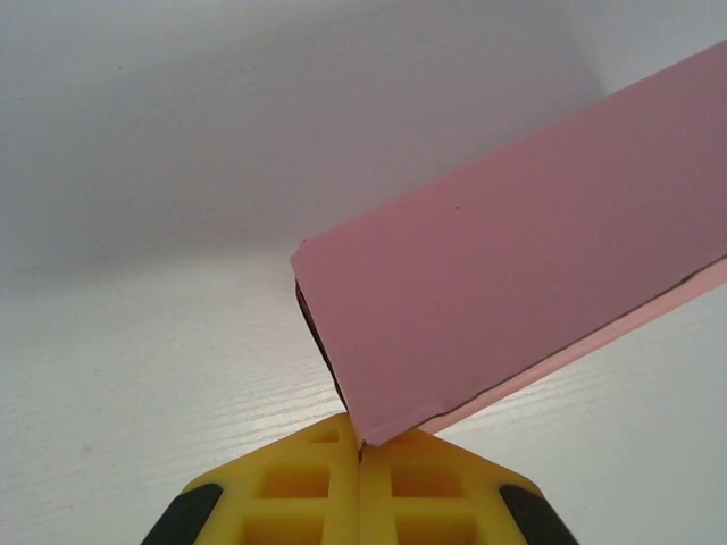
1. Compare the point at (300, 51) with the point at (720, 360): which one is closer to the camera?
The point at (300, 51).
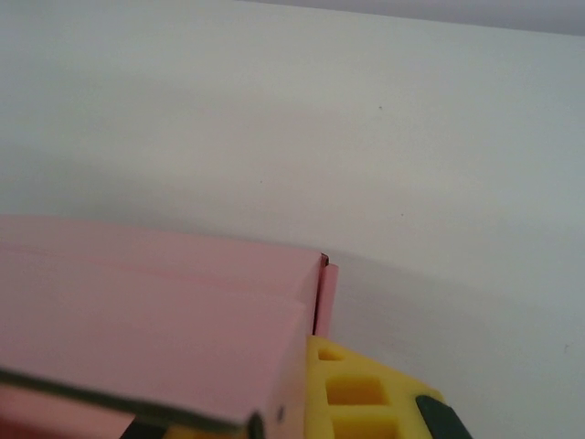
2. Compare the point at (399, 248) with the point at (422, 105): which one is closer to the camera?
The point at (399, 248).
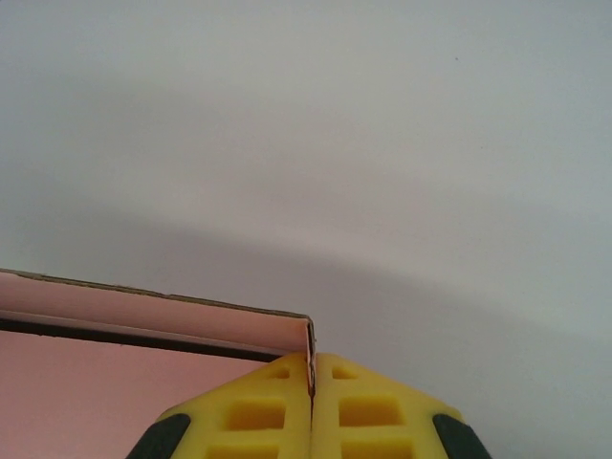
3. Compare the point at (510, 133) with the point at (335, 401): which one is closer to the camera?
The point at (335, 401).
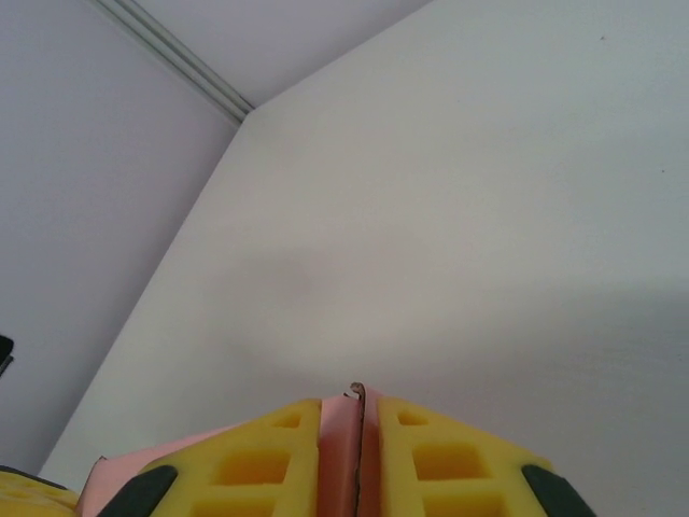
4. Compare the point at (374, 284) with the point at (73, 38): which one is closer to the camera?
The point at (374, 284).
